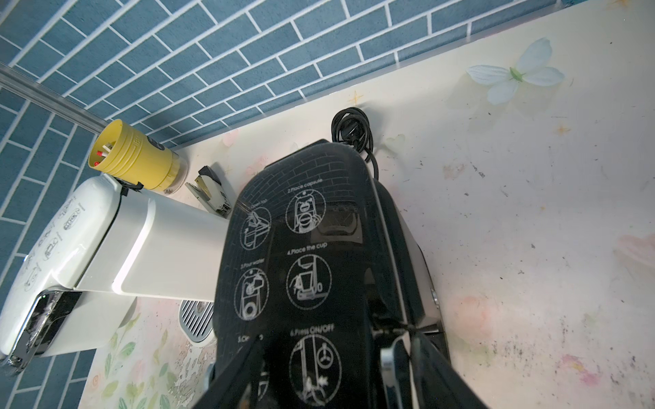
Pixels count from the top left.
which way to nudge the arm for the white coffee machine at column 106, row 255, left or right
A) right B) left
B
Would a 0.28 m advance of the TCP along its approach vector fall short of the white coffee machine at column 106, row 255?
A) Yes B) No
B
